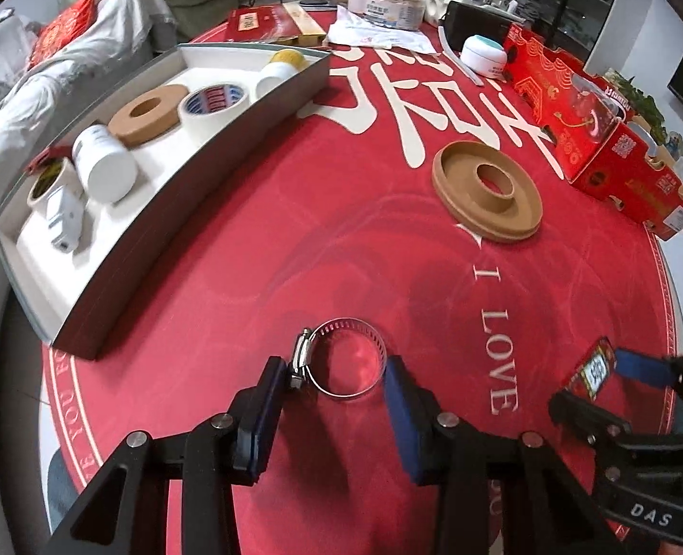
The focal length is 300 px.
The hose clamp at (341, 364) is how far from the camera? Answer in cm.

12.9 centimetres.

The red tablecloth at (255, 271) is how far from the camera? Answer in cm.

14.6 centimetres.

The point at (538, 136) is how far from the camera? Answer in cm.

24.0 centimetres.

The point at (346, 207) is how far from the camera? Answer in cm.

16.8 centimetres.

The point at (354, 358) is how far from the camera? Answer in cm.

13.1 centimetres.

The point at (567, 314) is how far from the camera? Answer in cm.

15.0 centimetres.

